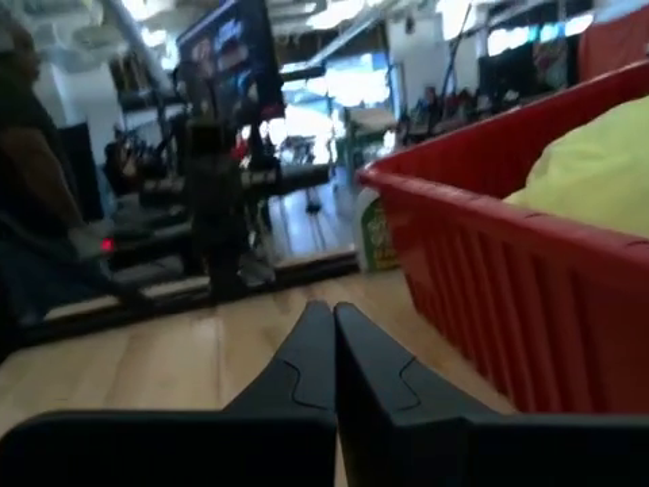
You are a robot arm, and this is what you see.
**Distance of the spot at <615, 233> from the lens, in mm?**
196 millimetres

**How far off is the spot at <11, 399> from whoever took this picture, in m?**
0.515 metres

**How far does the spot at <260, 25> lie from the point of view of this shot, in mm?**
1162 millimetres

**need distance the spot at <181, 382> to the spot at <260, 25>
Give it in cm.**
99.3 centimetres

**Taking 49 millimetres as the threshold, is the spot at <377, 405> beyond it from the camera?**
yes

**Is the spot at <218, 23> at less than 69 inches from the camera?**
yes

